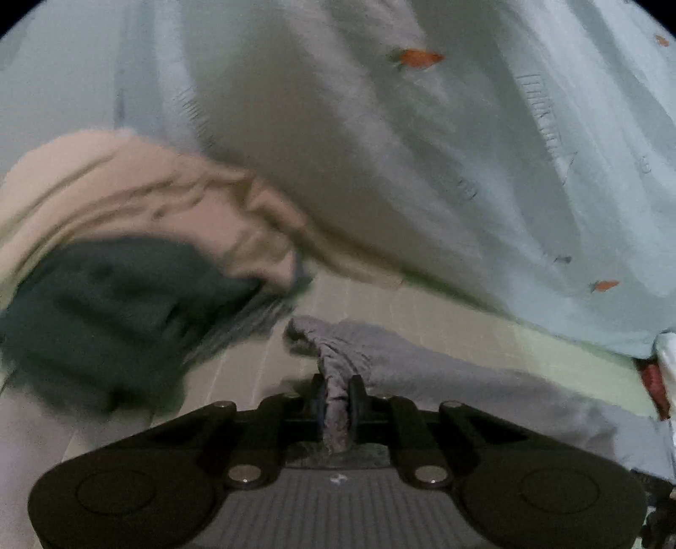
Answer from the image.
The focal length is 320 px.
Q1. Guess how far the spot at pixel (245, 194) is from the lens. [centimeters]
A1. 40.6

Q2. Less than 40 centimeters between the lens and the spot at pixel (186, 381)? Answer yes or no.
A2. Yes.

Q3. How much farther away does the spot at pixel (555, 363) sit than the spot at pixel (323, 161) (centimeters)?
A3. 7.2

Q4. Depth-wise, which is further back, the spot at pixel (545, 222) or the spot at pixel (191, 406)?
A4. spot at pixel (545, 222)

Q5. Give the depth of the spot at pixel (374, 266) relative to the camera. [centimeters]
A5. 47.6

